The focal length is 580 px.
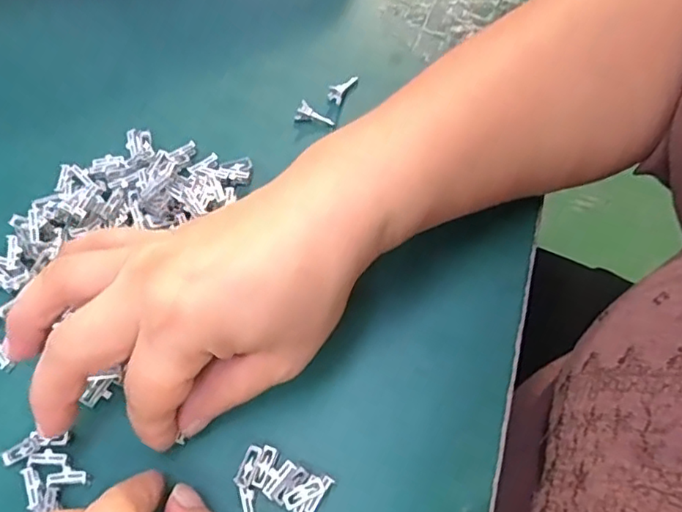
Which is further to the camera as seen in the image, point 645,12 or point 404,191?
point 645,12

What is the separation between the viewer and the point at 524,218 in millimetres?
278

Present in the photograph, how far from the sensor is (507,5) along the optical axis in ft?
1.140

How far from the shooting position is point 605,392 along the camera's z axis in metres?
0.227

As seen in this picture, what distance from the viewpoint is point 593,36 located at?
25.3 centimetres

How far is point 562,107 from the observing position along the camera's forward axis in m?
0.246

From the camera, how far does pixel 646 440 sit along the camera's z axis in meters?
0.204

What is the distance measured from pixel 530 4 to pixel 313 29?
12.6 cm

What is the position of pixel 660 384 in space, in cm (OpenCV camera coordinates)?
(11.1, 4.5, 20.9)

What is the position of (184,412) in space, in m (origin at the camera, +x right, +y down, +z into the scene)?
(-0.062, 0.062, 0.224)

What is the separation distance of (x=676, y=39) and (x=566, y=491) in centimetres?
18.5

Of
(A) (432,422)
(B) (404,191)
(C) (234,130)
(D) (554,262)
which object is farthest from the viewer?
(D) (554,262)

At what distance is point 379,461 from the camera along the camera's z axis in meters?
0.236

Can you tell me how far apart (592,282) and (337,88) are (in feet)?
1.112

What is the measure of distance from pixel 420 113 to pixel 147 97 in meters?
0.167

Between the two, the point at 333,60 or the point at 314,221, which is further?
the point at 333,60

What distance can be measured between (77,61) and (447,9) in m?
0.216

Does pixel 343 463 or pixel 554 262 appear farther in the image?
pixel 554 262

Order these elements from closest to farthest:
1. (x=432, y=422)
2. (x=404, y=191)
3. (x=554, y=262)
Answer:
(x=404, y=191), (x=432, y=422), (x=554, y=262)

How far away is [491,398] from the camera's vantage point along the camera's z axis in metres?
0.250

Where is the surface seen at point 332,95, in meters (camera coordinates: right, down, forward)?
(-0.005, -0.086, 0.318)

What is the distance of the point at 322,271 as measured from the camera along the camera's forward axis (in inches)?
7.96
